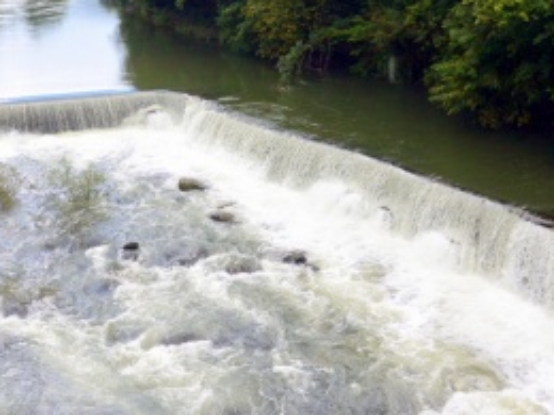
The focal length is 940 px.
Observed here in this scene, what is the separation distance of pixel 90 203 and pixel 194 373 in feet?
21.7

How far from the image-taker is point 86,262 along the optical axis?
1508 cm

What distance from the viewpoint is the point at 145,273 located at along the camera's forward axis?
1461cm

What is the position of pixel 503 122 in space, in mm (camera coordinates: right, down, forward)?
(4713, -1775, 19337)

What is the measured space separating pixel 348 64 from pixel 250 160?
307 inches

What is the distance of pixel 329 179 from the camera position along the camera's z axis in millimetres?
17351

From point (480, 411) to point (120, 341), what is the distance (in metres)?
4.79

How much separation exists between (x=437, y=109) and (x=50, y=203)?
29.3ft

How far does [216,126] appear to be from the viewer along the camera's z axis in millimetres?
20804

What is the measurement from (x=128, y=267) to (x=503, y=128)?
28.6ft

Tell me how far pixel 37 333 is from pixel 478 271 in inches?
255

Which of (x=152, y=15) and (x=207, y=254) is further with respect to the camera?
(x=152, y=15)

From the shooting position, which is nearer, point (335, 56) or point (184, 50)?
point (335, 56)

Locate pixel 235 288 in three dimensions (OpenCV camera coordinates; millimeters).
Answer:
(-614, 1186, 13971)

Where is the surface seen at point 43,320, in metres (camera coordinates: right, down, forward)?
(-3.28, 1.57, 13.32)

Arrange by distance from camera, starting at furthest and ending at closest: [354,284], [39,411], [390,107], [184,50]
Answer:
1. [184,50]
2. [390,107]
3. [354,284]
4. [39,411]

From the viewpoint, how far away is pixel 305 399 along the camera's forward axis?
11163 millimetres

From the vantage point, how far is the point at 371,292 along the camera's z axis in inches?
543

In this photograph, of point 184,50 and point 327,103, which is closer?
point 327,103

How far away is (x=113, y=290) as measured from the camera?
14.1 meters

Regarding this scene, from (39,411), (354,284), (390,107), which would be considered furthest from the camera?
(390,107)

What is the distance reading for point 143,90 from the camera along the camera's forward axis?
25129mm

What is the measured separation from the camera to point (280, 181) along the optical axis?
18312mm
